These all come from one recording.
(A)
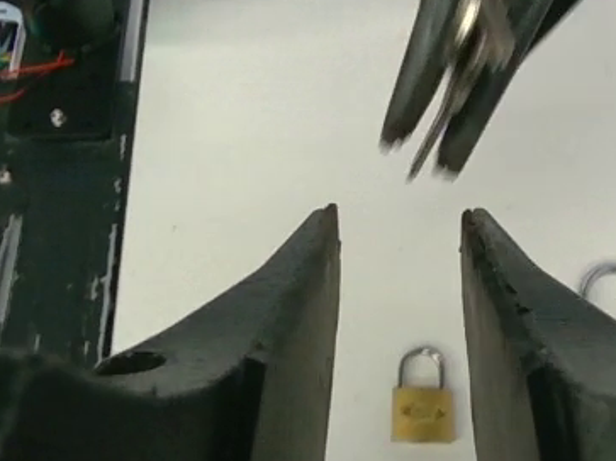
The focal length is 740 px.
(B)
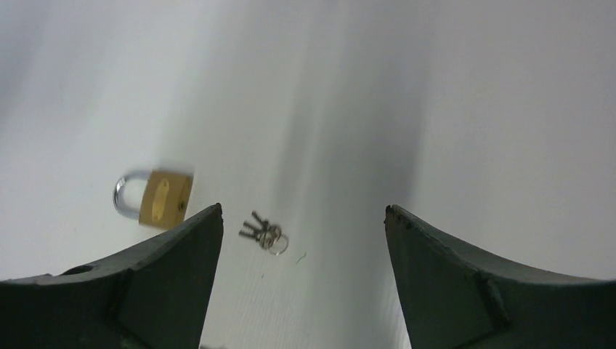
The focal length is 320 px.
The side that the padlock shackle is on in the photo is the left.
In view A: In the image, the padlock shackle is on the right.
